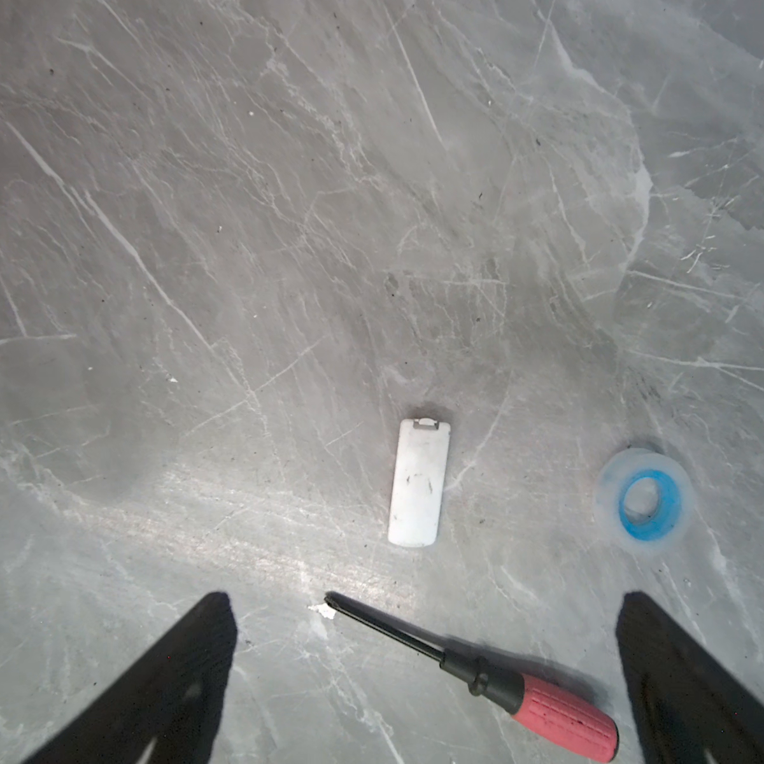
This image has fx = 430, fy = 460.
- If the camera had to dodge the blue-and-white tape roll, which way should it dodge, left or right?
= left
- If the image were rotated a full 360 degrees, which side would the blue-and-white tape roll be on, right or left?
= right
